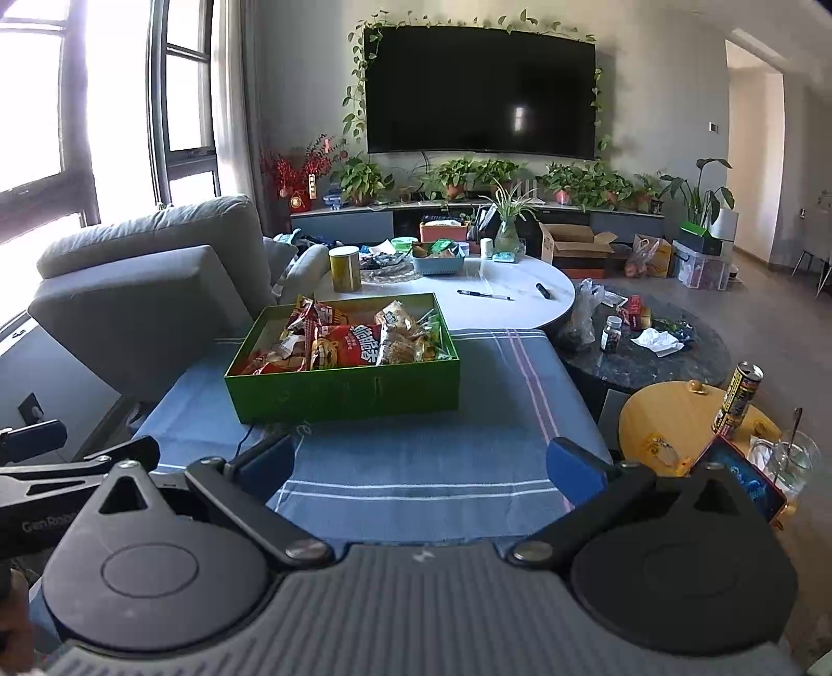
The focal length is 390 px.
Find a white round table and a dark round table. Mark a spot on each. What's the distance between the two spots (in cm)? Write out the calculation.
White round table: at (499, 302), depth ≈ 89.4 cm
Dark round table: at (628, 368), depth ≈ 76.7 cm
Difference in the image plane ≈ 31.5 cm
Depth difference = 89.4 - 76.7 = 12.7 cm
Straight-line distance = √(difference in the image plane² + depth difference²) = √(31.5² + 12.7²) = 34.0 cm
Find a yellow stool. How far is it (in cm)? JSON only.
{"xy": [676, 421], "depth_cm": 50.2}
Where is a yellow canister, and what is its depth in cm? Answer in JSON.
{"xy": [345, 268], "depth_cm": 95.3}
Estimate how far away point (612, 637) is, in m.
0.034
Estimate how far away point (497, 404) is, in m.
0.418
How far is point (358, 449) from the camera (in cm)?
36.6
